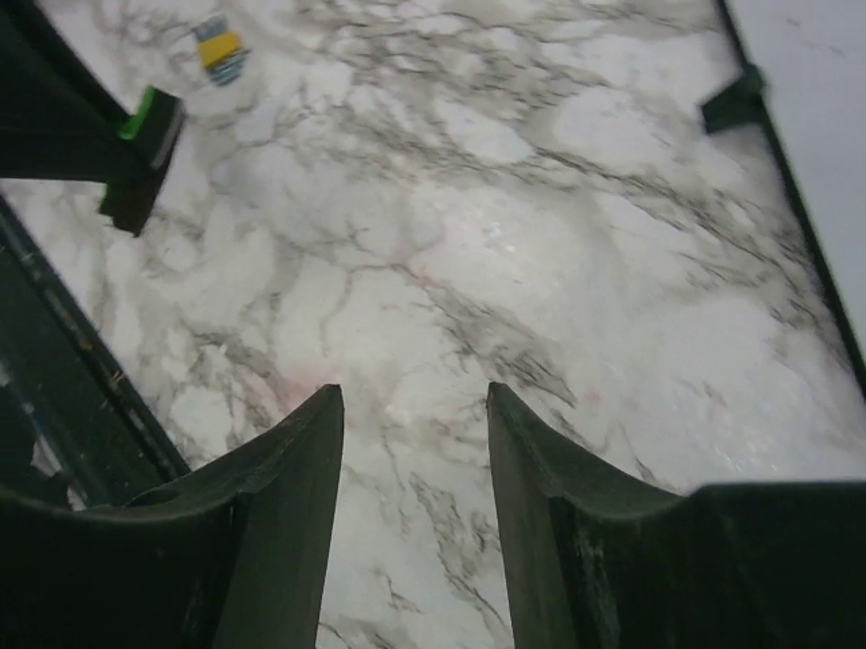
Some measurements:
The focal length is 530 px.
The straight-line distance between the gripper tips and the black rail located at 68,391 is 15 in.
